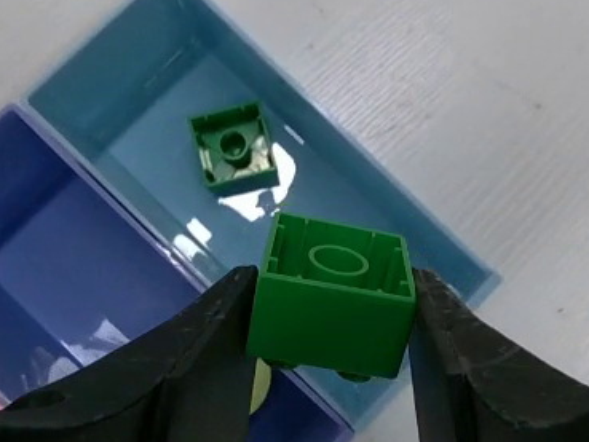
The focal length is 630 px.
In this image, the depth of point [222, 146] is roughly 27.4 centimeters.
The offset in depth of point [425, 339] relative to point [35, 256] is -18.9 centimeters.
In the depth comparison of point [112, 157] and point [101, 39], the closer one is point [101, 39].
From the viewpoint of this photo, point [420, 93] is 29.7 centimeters away.
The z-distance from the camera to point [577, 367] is 28.4 centimeters.
